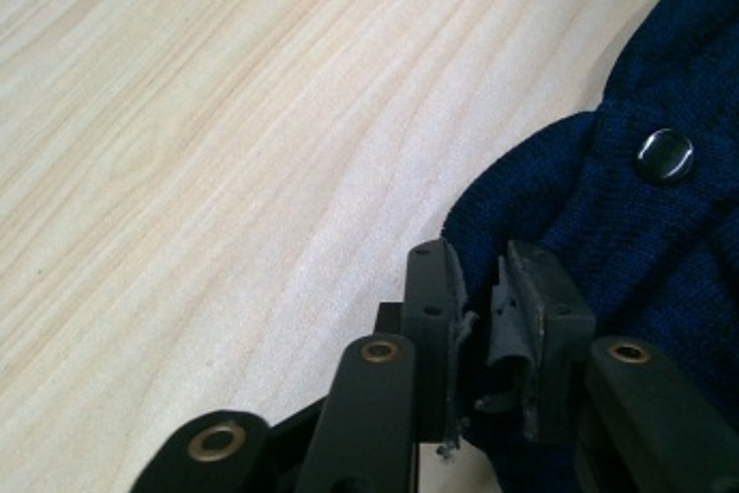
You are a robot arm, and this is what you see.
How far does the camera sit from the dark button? 9.2 cm
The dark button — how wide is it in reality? 1.1 cm
